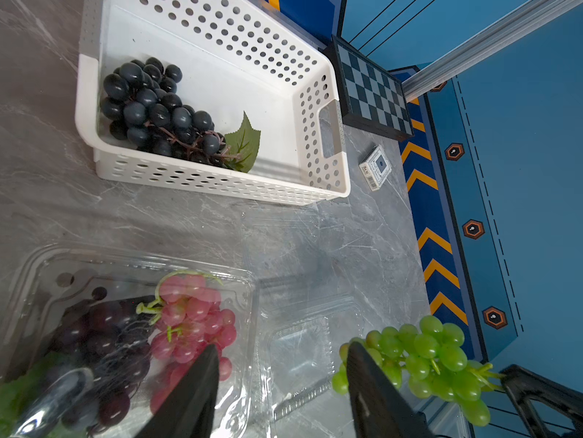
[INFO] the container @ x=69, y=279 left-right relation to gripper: Left
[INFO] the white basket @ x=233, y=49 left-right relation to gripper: Left
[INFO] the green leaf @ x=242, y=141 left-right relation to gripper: Left
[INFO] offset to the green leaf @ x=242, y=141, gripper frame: Left: 5.0 cm, up: 3.0 cm, forward: 23.7 cm
